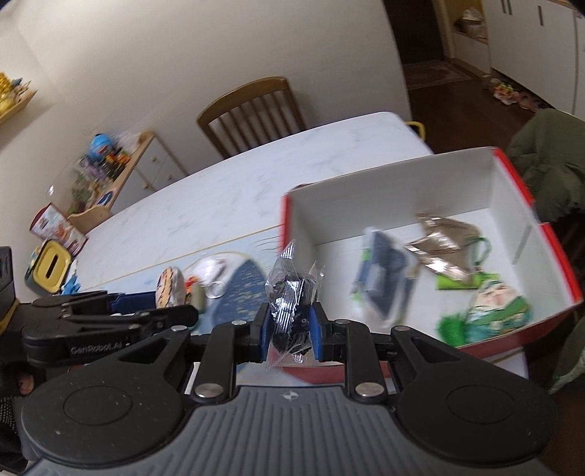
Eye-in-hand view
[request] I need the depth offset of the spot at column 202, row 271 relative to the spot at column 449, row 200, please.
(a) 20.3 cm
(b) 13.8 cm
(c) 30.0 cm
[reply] (b) 13.8 cm
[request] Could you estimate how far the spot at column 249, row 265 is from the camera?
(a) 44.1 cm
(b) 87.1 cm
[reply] (a) 44.1 cm
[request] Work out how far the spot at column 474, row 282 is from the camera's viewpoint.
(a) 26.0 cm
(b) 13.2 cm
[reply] (a) 26.0 cm
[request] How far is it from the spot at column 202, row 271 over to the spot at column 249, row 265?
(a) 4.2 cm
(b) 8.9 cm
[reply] (b) 8.9 cm
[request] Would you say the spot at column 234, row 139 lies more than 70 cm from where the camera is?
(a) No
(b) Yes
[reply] (b) Yes
